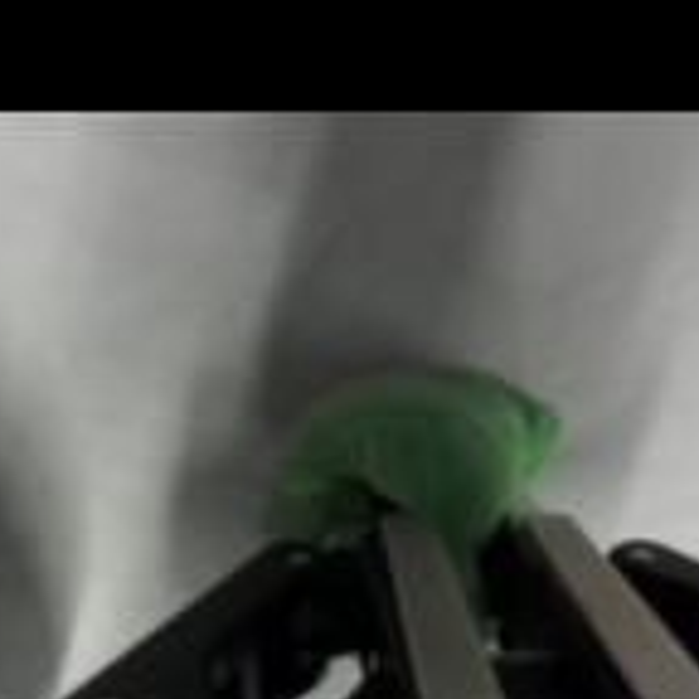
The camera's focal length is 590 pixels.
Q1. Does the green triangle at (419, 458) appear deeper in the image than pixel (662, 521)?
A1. No.

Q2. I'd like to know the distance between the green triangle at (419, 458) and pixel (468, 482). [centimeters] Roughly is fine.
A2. Around 1 centimeter.

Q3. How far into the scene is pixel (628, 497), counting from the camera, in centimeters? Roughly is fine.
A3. Around 19 centimeters.

